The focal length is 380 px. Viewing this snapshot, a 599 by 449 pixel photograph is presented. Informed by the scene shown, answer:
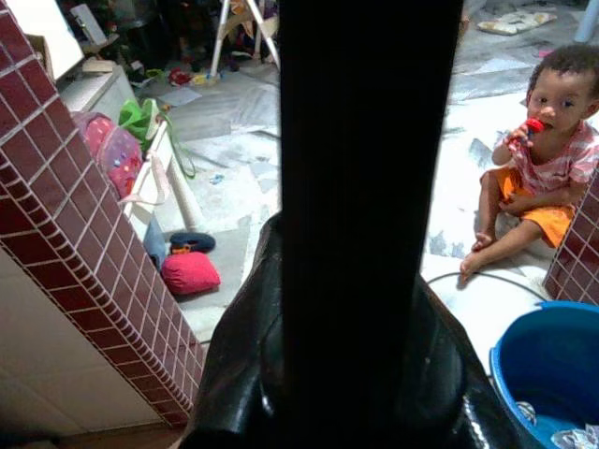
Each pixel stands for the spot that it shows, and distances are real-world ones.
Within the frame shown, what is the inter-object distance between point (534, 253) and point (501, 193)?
7.46 inches

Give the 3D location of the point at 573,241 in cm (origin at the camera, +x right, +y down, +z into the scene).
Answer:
(60.1, 3.9, 83.5)

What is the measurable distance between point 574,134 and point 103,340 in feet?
3.596

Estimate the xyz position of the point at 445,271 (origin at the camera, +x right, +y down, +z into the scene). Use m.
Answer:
(0.397, 0.130, 1.042)

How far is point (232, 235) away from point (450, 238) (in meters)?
0.686

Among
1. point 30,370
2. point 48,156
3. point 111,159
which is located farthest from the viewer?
point 111,159

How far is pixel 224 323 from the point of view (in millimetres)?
83

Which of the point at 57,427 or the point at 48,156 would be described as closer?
the point at 48,156

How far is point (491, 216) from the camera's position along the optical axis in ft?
3.428

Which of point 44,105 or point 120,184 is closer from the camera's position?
point 44,105

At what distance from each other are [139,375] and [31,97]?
1.613 ft

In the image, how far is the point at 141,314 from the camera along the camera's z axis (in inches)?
26.03

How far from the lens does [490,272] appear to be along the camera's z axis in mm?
1019

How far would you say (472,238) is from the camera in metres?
1.110

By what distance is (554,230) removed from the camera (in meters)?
0.949

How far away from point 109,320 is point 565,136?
3.446ft

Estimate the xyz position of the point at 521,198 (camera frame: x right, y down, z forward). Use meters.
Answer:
(0.596, -0.069, 1.024)

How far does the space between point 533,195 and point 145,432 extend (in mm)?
1116

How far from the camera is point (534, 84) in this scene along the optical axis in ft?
2.920

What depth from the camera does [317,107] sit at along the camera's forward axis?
1.96 inches

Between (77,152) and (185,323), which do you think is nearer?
(77,152)

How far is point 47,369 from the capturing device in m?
0.678

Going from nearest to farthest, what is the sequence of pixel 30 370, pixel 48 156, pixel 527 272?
pixel 48 156, pixel 30 370, pixel 527 272
